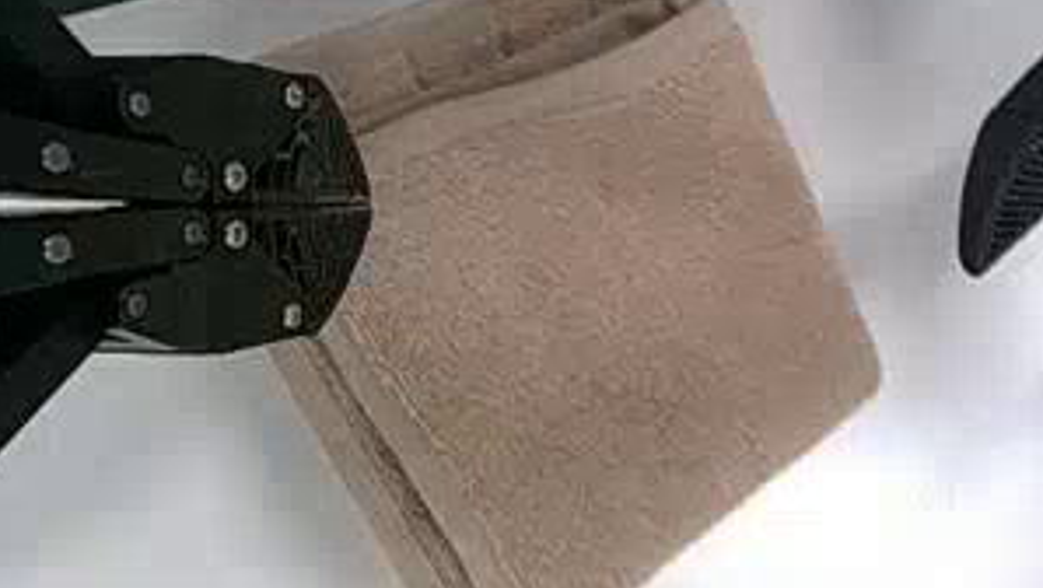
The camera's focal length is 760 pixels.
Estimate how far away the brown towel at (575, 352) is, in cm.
24.1
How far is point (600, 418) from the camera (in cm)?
24.2
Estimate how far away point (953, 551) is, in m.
0.355
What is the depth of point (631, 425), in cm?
24.5
